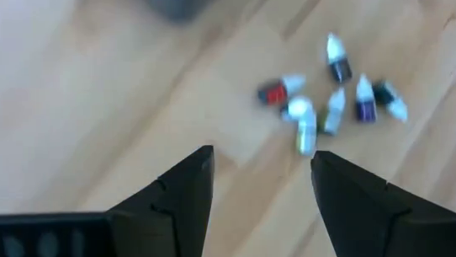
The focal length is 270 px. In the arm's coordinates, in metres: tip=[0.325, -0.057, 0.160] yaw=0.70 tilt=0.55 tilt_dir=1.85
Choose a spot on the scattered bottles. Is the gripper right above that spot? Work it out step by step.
Scattered bottles: at (334, 112)
Spot straight below the gripper: (210, 155)
Gap right in the image ≈ 0.119 m
Gap up in the image ≈ 0.042 m
Image right, in the arm's axes = (cos(yaw), sin(yaw)) = (cos(0.70), sin(0.70)) = (0.765, 0.644)
Image up, in the arm's axes = (-sin(yaw), cos(yaw)) = (-0.644, 0.765)
Move = gap right × image right + gap up × image up = 0.119 × (0.765, 0.644) + 0.042 × (-0.644, 0.765) = (0.064, 0.109) m
New position = tip + move = (0.325, -0.057) + (0.064, 0.109) = (0.389, 0.052) m
Distance to move = √(0.064² + 0.109²) = 0.126 m
Lined up (within 0.02 m)? 0.126 ≥ 0.02, so no
